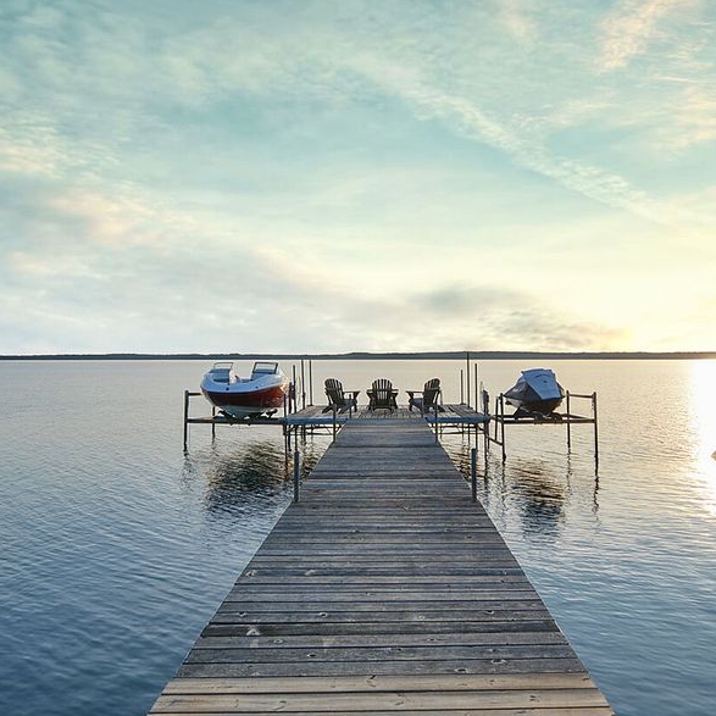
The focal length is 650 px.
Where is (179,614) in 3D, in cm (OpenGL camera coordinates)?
(-384, -554, -1430)

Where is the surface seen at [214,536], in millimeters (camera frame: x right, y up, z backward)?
(-4544, -5661, -20874)

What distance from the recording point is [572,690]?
590 cm

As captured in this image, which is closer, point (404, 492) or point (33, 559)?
point (404, 492)

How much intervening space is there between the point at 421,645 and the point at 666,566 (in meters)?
13.3

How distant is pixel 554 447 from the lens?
42983mm

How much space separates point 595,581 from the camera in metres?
16.3

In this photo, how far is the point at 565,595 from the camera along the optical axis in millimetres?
15247

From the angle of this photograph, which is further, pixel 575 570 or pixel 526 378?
pixel 526 378

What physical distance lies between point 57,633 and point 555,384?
92.5 feet

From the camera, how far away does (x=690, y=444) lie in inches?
1723

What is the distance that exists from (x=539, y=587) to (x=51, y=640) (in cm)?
1075

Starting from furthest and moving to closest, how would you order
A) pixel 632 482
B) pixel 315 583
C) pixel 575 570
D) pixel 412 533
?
1. pixel 632 482
2. pixel 575 570
3. pixel 412 533
4. pixel 315 583

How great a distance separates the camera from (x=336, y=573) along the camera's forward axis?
9285 mm

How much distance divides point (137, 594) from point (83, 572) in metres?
2.52

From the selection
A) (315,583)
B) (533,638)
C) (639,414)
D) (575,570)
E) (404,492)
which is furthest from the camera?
(639,414)

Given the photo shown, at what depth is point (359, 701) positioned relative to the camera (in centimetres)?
571

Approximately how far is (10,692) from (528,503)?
771 inches

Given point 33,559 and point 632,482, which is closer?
point 33,559

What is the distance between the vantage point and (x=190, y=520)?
75.2 ft

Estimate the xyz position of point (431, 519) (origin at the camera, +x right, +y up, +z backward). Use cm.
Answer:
(139, -304, -1234)

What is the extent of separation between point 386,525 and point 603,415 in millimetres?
61226

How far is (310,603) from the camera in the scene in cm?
815
